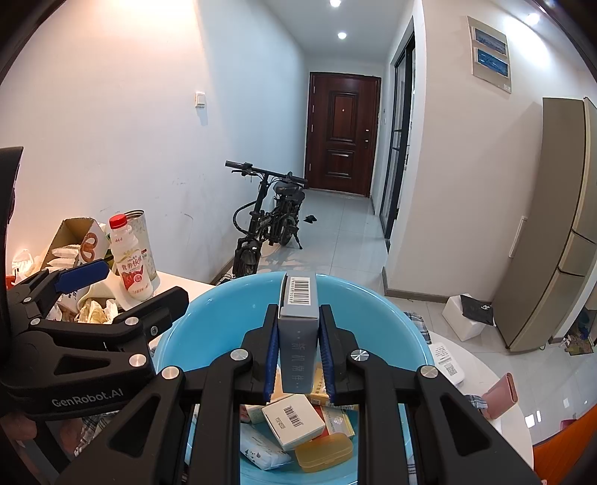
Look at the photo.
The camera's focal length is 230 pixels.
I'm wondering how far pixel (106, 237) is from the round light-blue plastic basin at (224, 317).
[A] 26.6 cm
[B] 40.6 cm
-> [B]
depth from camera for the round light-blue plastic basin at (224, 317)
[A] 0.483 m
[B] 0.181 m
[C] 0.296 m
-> [C]
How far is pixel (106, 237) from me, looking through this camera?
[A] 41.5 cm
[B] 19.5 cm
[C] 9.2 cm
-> [A]
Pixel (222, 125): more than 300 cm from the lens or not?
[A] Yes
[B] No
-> [B]
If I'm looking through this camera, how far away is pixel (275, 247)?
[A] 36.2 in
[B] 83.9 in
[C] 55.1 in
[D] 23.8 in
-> [B]
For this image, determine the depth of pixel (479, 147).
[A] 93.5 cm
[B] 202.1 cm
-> [A]
